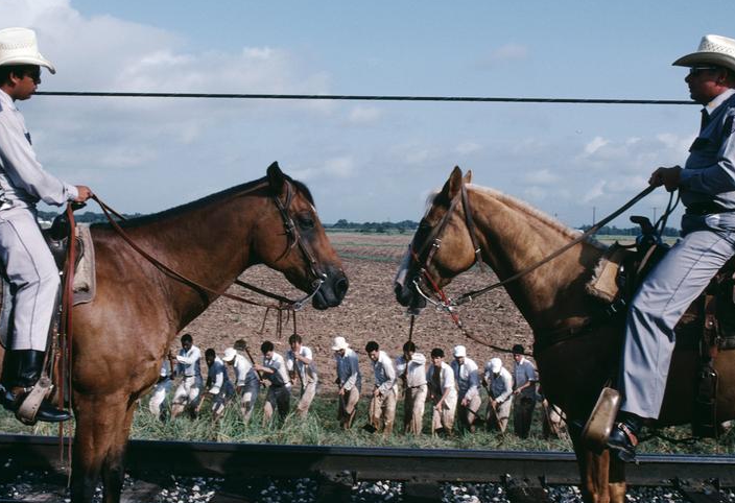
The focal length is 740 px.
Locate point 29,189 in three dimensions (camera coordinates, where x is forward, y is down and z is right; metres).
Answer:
(5.06, -0.43, -2.33)

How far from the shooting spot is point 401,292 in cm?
575

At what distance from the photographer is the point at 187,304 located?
18.9 feet

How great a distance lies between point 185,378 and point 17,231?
28.8 feet

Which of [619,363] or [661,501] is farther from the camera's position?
[661,501]

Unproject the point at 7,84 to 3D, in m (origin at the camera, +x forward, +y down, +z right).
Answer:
(5.27, -1.20, -2.59)

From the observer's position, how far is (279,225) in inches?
223

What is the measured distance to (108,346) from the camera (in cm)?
521

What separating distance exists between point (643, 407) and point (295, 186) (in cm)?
296

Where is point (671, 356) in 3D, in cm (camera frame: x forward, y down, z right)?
(515, 72, 210)

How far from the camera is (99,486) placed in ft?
22.8

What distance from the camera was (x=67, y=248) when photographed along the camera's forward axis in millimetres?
5255

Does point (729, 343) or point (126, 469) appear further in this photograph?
point (126, 469)

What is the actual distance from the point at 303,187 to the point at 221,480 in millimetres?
3091

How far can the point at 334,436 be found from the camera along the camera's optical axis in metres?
9.94

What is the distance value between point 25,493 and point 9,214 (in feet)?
9.79

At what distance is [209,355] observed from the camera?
552 inches

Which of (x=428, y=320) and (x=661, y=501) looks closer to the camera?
(x=661, y=501)

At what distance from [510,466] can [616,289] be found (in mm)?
2577

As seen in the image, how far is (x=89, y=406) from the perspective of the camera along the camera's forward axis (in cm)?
521

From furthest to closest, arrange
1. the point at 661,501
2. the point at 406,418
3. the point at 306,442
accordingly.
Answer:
the point at 406,418 > the point at 306,442 > the point at 661,501

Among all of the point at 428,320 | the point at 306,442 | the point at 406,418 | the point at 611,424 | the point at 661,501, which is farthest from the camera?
the point at 428,320

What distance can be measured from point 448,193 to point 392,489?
2988 millimetres
